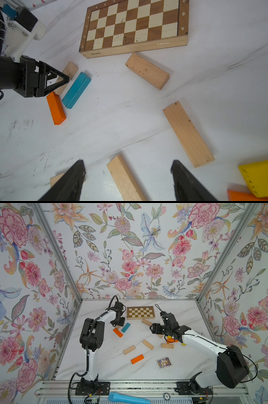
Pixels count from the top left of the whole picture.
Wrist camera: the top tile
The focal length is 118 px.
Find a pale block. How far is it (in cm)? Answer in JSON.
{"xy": [126, 182], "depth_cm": 20.0}
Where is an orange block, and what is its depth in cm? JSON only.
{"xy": [261, 200], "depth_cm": 13.6}
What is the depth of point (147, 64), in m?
0.227
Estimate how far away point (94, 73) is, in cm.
29.5
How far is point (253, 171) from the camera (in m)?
0.144
